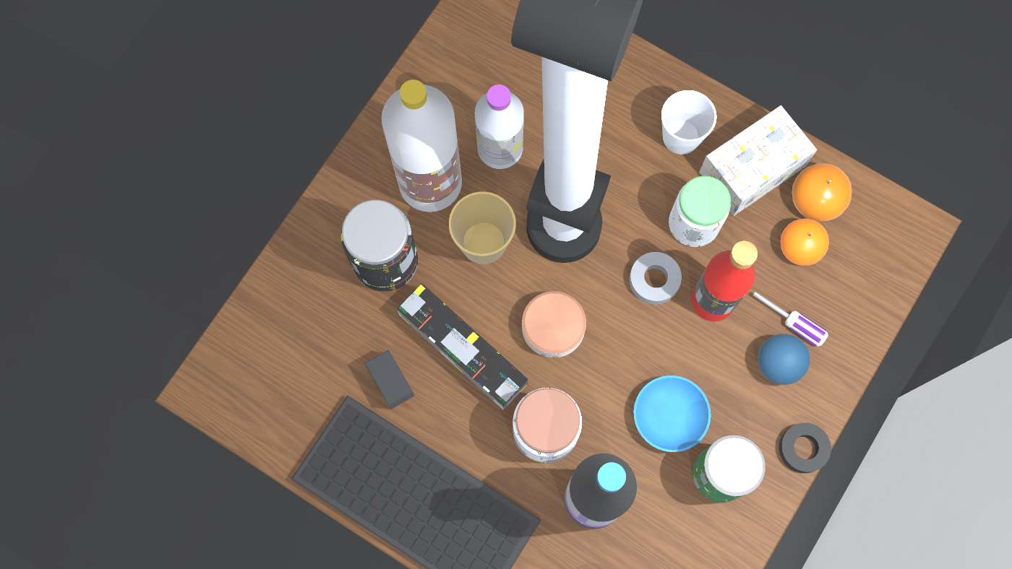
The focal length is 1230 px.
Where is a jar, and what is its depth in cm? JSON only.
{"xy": [546, 424], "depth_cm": 152.1}
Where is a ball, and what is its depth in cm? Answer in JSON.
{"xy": [783, 359], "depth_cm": 157.4}
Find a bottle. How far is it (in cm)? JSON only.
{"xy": [600, 491], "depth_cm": 134.3}
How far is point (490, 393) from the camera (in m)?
1.593
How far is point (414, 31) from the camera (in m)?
2.745
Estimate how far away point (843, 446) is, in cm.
251.0
